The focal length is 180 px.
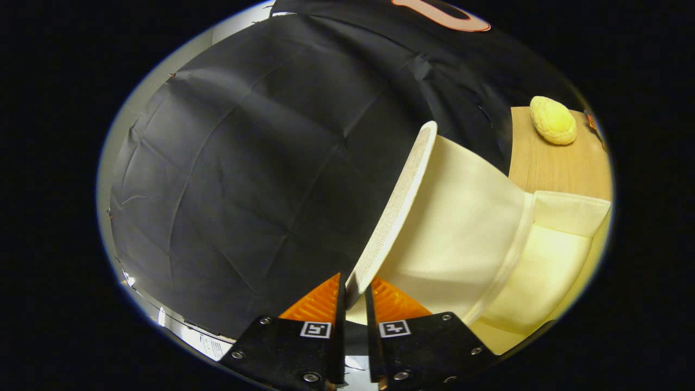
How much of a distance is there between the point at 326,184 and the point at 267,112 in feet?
1.09

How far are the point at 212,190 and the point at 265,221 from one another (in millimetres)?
208

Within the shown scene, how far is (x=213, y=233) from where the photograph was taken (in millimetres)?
426

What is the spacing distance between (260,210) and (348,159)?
32.3 cm

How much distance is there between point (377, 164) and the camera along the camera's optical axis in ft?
1.92

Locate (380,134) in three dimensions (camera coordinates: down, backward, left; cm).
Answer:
(-27.1, -57.1, -9.3)

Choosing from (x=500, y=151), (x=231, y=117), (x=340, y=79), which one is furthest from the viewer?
(x=500, y=151)

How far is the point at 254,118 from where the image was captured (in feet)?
1.40

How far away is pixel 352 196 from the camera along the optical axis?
0.57 meters

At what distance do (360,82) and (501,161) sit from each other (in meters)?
0.88

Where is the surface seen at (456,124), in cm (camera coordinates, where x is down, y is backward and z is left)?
(-43.3, -68.0, -49.5)

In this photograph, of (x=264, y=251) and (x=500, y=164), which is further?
(x=500, y=164)

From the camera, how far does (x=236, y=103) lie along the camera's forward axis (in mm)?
393

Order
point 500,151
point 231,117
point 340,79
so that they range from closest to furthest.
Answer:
point 231,117
point 340,79
point 500,151

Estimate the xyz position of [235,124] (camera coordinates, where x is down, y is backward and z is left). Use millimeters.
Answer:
(-278, -409, 363)

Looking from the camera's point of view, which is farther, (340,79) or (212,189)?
(340,79)

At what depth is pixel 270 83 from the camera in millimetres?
412

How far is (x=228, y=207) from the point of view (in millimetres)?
438

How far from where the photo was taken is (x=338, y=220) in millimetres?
563

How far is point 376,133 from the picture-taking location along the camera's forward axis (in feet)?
1.85

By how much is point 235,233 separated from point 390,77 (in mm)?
864

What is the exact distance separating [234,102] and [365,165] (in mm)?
518

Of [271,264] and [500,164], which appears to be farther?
[500,164]
